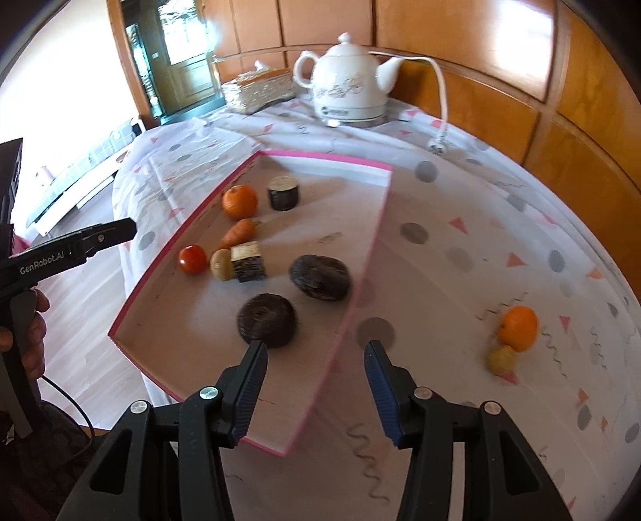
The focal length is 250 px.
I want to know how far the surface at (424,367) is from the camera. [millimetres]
170 mm
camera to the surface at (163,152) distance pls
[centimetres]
45.4 cm
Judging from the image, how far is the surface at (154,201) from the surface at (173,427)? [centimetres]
38.2 cm
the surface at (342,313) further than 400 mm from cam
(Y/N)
N
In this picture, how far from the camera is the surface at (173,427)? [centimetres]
6.1 cm
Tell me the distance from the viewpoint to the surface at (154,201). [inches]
12.8 in
